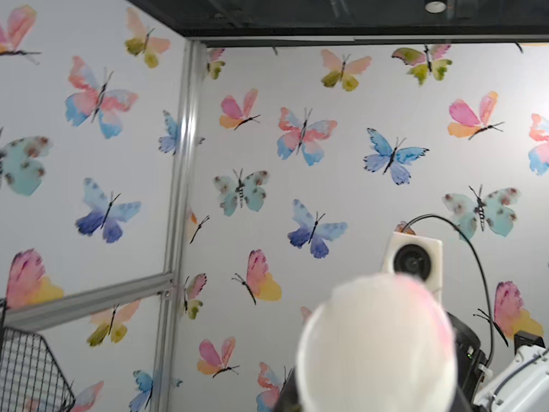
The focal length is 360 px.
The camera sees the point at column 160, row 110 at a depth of 89 cm.
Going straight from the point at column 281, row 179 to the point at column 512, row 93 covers 53 cm.
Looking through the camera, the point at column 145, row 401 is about 98 cm away.
